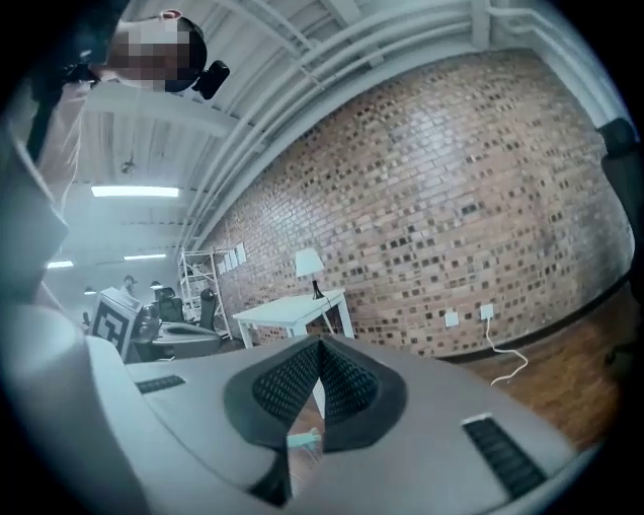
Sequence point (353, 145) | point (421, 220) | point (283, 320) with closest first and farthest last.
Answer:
1. point (283, 320)
2. point (421, 220)
3. point (353, 145)

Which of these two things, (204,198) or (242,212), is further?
(204,198)

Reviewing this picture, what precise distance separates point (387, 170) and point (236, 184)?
211.0 centimetres

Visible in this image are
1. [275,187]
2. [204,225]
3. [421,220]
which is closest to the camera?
[421,220]

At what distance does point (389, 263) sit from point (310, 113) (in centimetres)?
162.8

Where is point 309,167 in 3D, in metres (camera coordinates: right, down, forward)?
(-0.117, -0.838, 1.291)

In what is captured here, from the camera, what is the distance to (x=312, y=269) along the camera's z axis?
3.310 feet

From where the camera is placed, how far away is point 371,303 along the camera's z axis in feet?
3.572

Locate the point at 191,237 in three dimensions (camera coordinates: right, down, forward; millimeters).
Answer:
(-3157, -468, 3001)

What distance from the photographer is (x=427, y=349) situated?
860mm

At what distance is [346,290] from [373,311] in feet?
0.857

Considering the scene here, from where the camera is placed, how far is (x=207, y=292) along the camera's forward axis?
173.8cm

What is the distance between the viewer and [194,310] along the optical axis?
2.159 metres

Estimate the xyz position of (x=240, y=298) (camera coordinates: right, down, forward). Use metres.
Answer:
(-1.258, 0.639, 2.146)

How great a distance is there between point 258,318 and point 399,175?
1.344 meters

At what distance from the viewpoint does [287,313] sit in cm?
87.9

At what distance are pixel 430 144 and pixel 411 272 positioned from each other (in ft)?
2.894

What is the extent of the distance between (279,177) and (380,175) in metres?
1.061

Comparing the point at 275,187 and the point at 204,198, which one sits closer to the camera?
the point at 275,187

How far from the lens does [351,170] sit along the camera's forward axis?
108.0cm

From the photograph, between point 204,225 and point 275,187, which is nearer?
point 275,187

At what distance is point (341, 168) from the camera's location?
3.683 feet

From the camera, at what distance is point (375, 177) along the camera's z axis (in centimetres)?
99.4
